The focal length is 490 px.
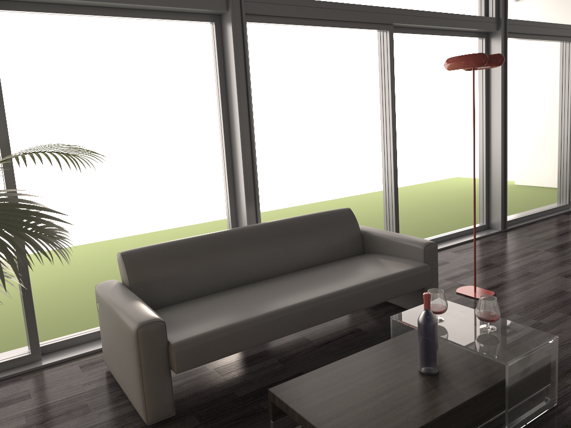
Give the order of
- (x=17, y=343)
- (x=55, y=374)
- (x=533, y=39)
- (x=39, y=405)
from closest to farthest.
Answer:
(x=39, y=405) < (x=55, y=374) < (x=17, y=343) < (x=533, y=39)

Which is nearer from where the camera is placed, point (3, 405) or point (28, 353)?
point (3, 405)

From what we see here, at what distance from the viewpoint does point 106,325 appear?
8.96ft

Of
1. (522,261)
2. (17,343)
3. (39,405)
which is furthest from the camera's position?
(522,261)

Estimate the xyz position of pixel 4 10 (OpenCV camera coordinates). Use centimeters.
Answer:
(-166, -109, 291)

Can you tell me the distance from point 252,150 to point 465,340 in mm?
2074

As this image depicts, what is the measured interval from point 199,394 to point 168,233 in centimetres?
427

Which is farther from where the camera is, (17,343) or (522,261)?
(522,261)

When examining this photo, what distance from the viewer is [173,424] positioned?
2.39m

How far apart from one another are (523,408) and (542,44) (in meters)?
7.64

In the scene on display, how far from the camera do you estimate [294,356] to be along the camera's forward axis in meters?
2.99

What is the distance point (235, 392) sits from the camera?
264 centimetres

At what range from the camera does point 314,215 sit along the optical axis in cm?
367

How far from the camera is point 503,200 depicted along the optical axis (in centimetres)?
563

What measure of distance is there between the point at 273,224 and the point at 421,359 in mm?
1525

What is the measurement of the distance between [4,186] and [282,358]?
1.98 meters

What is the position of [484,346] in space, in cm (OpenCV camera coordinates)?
(90, 69, 224)

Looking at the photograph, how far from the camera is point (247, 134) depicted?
147 inches

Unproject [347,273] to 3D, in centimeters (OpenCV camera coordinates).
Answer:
(40, 51, 319)

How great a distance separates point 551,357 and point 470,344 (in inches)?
15.0

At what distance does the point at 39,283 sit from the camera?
4.80 m

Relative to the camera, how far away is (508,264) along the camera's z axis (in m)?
4.47

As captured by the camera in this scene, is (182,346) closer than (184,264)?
Yes
